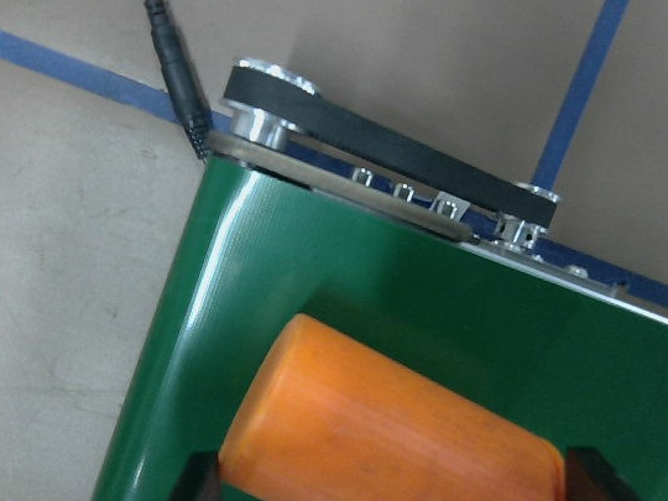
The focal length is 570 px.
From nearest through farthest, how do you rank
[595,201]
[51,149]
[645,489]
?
[645,489]
[51,149]
[595,201]

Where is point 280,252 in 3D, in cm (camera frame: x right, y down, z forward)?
(-1.6, 0.1, 16.6)

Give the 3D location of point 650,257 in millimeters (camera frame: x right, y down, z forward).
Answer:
(142, 3, 255)

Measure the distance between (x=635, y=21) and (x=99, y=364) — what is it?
26.4 cm

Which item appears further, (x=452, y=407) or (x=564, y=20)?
(x=564, y=20)

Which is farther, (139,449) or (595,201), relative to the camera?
(595,201)

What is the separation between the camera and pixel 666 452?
190 mm

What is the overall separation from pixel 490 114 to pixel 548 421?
0.408 feet

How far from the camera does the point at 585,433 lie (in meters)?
0.19

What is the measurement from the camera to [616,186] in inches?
9.78

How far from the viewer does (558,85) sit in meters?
0.24

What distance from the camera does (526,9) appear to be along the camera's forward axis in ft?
0.76

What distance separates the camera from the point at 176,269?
168mm

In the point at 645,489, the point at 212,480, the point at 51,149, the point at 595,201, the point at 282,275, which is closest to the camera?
the point at 212,480

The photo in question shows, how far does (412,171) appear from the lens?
18.0 cm

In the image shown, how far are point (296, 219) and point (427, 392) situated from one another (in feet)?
0.20

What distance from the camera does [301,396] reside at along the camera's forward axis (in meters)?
0.14

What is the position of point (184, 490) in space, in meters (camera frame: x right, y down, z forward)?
(-0.033, 0.053, 0.126)

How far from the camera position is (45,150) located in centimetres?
22.3

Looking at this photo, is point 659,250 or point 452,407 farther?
point 659,250

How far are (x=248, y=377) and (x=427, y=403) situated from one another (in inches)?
2.18

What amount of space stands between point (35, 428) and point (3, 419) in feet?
0.04

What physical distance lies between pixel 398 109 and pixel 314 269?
0.317 feet
